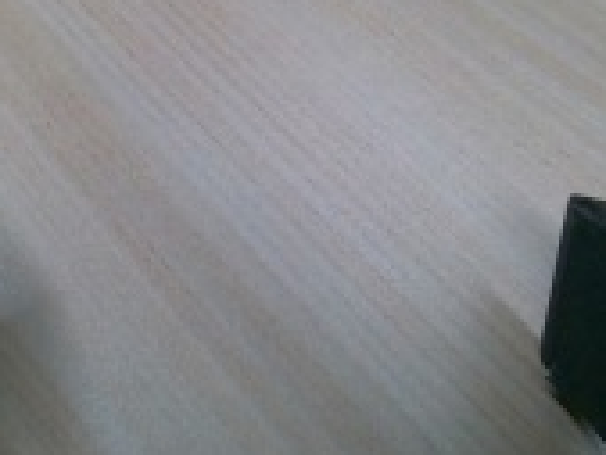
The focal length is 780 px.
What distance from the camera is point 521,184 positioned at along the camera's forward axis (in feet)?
0.40

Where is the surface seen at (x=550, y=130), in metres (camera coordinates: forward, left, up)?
(0.127, -0.037, 0.015)

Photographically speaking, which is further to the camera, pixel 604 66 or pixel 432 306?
pixel 604 66

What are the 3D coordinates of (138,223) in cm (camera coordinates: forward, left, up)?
(11.0, 2.4, 0.1)

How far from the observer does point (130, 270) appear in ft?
0.35

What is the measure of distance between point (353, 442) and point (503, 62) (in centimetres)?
6.7

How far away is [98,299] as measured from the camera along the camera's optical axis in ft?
0.34

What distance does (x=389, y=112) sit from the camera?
0.408 feet

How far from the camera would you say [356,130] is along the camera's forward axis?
122 mm

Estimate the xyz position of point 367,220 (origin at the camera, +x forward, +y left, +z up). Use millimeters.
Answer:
(115, -9, 1)

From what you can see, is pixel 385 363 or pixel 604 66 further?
pixel 604 66

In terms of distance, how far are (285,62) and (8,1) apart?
0.157 feet

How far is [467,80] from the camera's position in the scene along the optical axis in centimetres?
12.9

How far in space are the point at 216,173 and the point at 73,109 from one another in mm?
25

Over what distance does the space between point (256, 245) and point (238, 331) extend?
0.01 metres

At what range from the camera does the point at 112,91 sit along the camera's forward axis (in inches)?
4.69

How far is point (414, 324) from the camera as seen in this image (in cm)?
10.9

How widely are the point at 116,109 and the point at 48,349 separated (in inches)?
1.54

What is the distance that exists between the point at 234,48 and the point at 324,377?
55 mm

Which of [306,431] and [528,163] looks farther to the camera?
[528,163]

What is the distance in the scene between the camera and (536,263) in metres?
0.12
